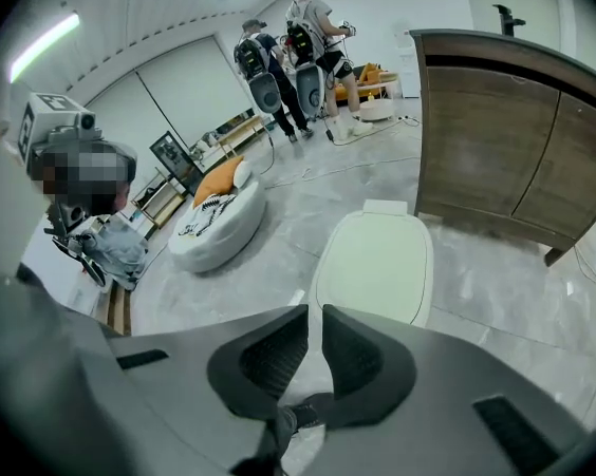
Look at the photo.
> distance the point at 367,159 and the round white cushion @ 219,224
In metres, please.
approximately 1.174 m
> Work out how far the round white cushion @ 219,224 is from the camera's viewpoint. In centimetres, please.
approximately 90.7 cm
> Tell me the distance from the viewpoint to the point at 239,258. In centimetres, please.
approximately 106.6 cm
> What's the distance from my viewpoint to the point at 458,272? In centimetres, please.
approximately 47.1 cm
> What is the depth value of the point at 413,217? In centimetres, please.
approximately 29.1 cm
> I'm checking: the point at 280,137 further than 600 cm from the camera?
no
